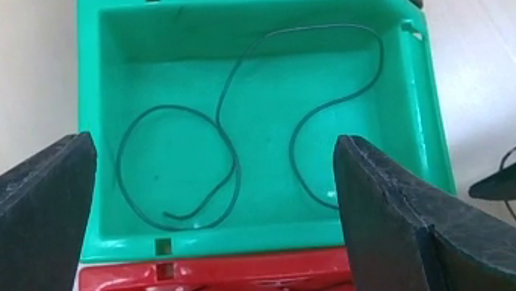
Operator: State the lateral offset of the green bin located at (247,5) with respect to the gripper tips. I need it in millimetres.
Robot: right: 12
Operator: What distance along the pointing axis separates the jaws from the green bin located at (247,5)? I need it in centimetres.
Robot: 12.1
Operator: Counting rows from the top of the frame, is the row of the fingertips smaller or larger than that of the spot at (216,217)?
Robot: smaller
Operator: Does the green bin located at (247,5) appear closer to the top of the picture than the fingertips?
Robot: yes
